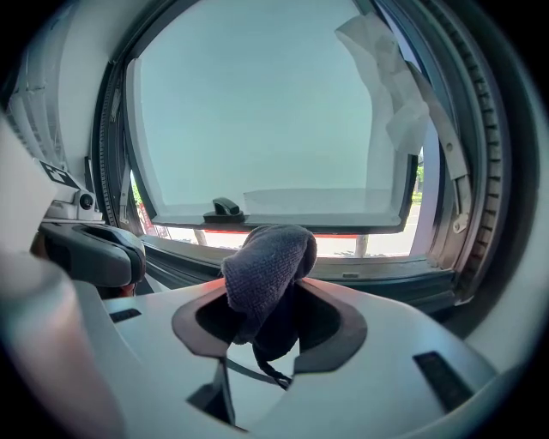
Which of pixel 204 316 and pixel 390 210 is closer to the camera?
pixel 204 316

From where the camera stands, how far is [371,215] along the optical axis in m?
0.223

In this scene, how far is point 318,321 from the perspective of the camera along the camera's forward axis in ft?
0.217

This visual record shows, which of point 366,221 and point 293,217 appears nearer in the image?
point 366,221

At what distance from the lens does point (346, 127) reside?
7.17 inches

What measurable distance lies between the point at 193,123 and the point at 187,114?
3.6 centimetres

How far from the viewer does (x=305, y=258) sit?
90mm

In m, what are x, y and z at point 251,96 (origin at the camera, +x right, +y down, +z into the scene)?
(-0.041, -0.237, 0.201)

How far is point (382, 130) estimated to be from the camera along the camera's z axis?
158 millimetres

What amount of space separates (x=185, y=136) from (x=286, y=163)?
0.282 metres

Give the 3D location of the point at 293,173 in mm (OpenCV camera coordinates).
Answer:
(42, -84, 248)

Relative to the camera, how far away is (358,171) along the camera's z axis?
0.684ft

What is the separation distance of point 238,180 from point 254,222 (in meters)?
0.104

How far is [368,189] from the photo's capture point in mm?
215

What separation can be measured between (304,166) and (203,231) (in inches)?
12.68

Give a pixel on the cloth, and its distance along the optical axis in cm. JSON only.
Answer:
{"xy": [266, 267], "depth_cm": 6.6}

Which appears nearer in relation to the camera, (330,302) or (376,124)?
(330,302)

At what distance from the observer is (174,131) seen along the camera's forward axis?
27.8 centimetres
